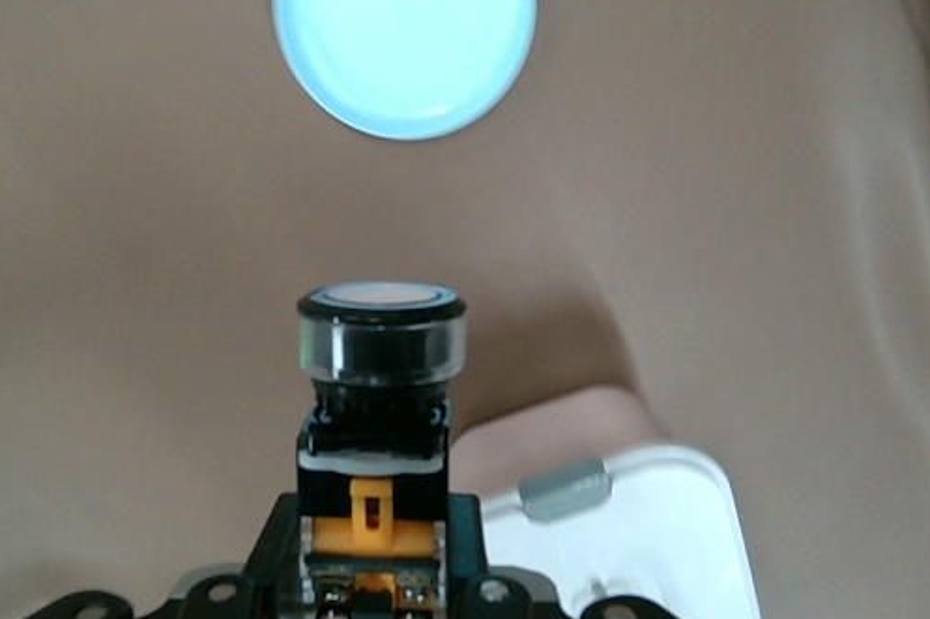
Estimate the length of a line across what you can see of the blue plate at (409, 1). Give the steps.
Actual size ≈ 18.7 cm
Endpoints: (274, 1), (534, 1)
Size in the image = 534 - 274 = 260 px
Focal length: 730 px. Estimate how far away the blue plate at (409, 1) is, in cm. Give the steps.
Distance = focal length * actual size / size in the image = 730 * 18.7 / 260 = 52.5 cm
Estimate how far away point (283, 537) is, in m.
0.140
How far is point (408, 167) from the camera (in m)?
0.586
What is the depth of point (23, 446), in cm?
66.9
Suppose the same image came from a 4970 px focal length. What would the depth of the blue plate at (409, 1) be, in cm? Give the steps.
Distance = focal length * actual size / size in the image = 4970 * 18.7 / 260 = 357.5 cm
